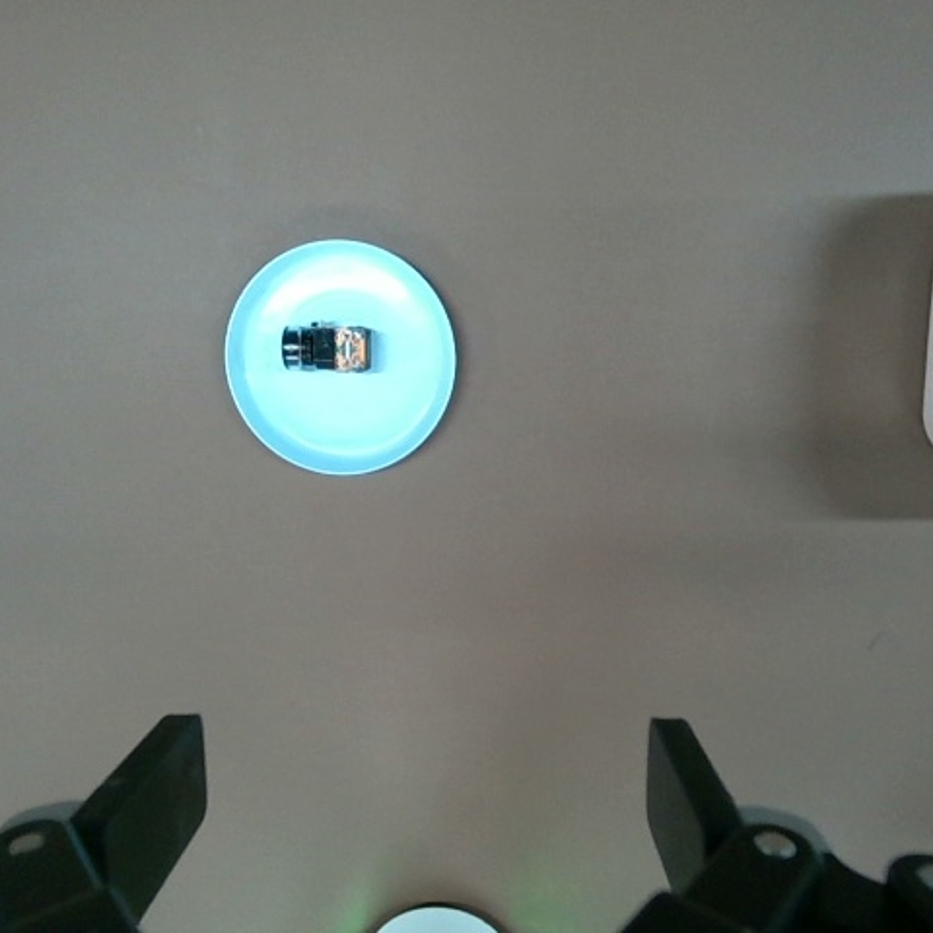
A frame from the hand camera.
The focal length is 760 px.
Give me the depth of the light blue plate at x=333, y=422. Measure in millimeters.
621 millimeters

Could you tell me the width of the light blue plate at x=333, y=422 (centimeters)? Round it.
18 centimeters

